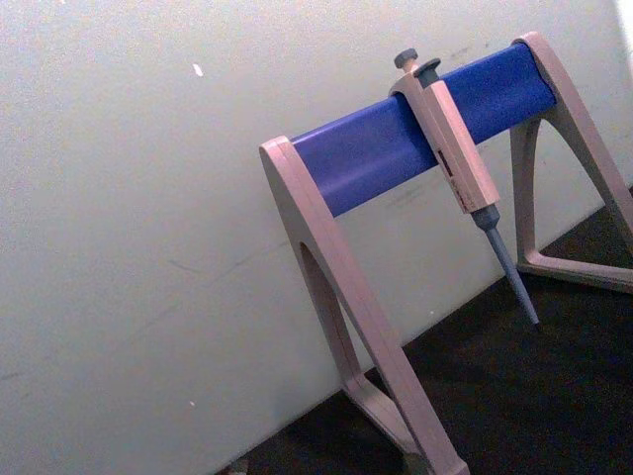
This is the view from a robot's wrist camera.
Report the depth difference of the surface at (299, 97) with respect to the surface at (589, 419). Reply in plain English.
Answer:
Around 14.7 centimeters deeper.
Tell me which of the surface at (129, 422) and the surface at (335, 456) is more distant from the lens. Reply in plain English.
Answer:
The surface at (129, 422) is deeper.
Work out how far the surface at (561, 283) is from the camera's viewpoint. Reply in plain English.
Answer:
It's about 37.2 centimeters away.
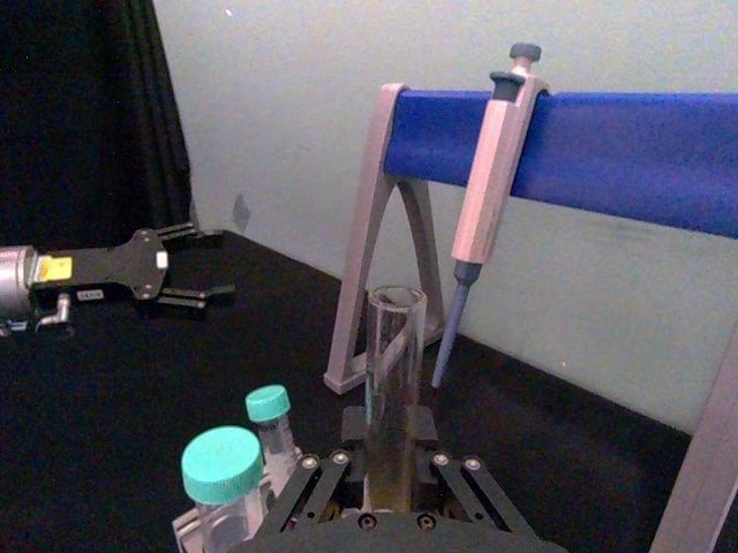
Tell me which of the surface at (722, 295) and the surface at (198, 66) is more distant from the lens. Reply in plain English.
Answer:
The surface at (198, 66) is deeper.
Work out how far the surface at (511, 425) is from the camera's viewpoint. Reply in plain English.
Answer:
It's about 38.8 centimeters away.
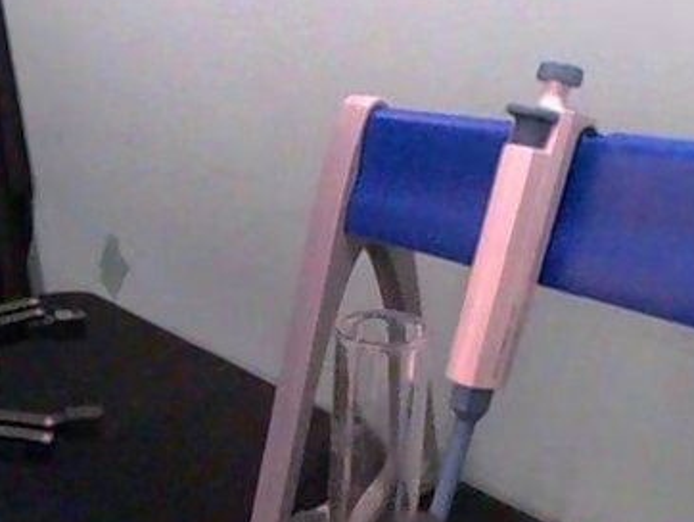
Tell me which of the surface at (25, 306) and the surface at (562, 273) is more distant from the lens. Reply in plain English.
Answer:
The surface at (25, 306) is deeper.
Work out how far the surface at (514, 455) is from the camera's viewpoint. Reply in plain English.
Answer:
It's about 50.9 centimeters away.
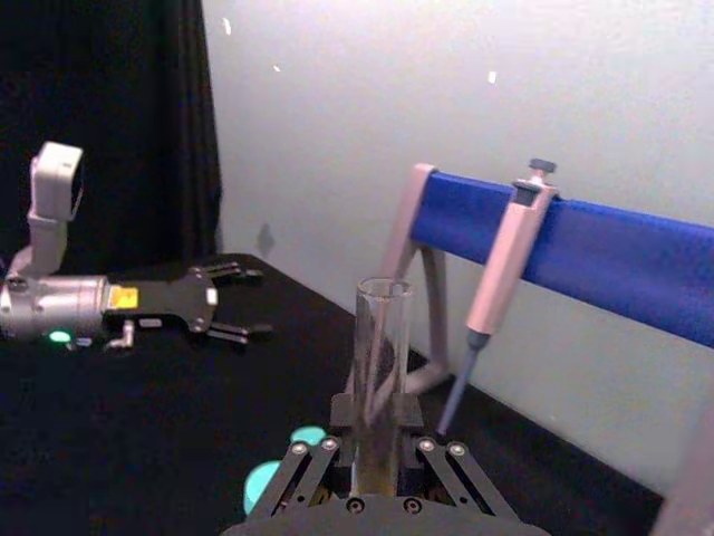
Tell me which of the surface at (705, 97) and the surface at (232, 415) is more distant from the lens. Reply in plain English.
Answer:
The surface at (232, 415) is deeper.
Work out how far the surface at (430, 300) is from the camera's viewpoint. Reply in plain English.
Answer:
It's about 51.1 centimeters away.
